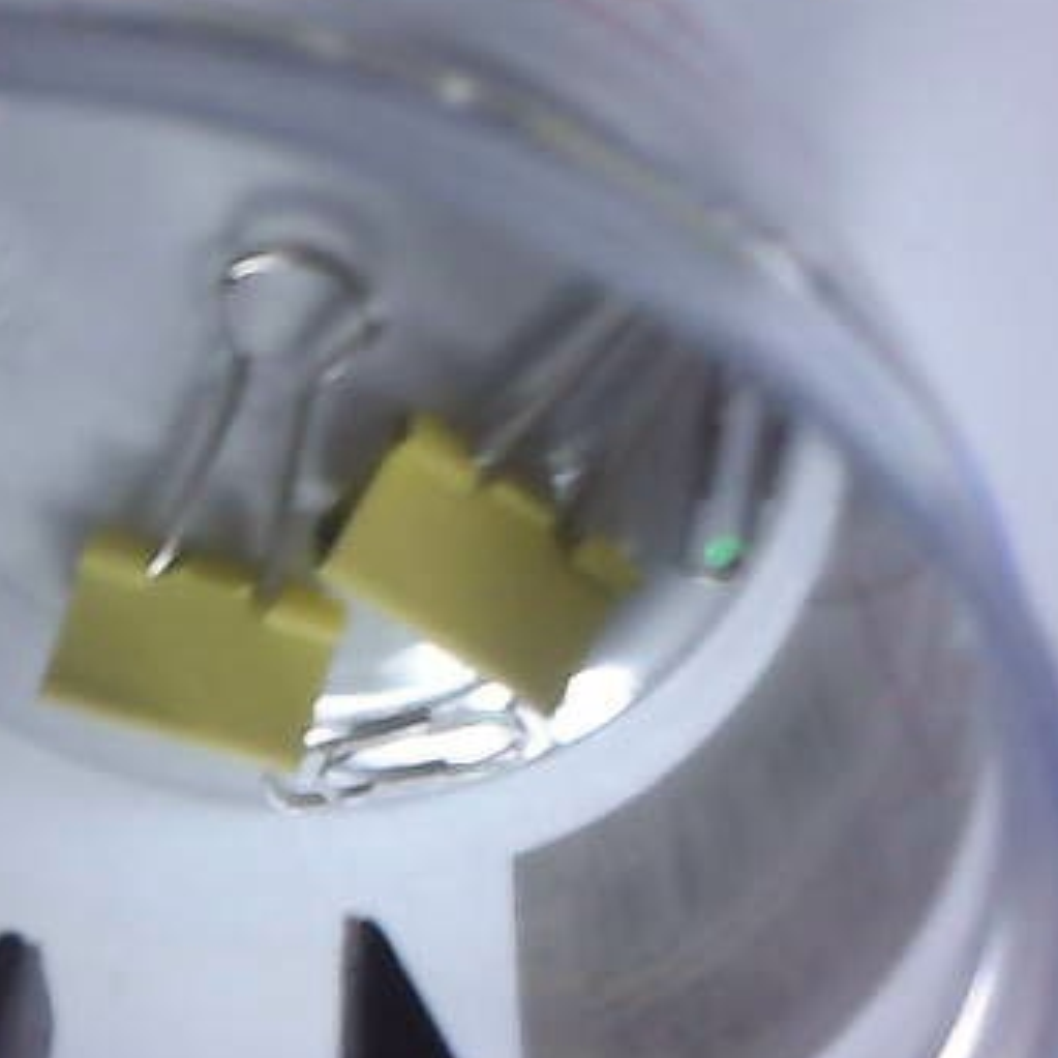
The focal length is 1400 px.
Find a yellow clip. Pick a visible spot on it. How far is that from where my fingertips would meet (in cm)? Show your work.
Where the fingertips would meet: pixel (195, 968), depth ≈ 9.5 cm
Yellow clip: pixel (448, 547), depth ≈ 12.1 cm
Ahead = object depth − fingertip depth = 12.1 − 9.5 = 2.6 cm
Right of the fingertips ≈ 1.9 cm
Down from the fingertips ≈ -2.6 cm
Total distance = √(ahead² + right² + down²) = √(2.6² + 1.9² + (-2.6)²) = 4.1 cm
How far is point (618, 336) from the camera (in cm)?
12.2
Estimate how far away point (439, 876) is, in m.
0.16
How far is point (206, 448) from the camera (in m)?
0.13
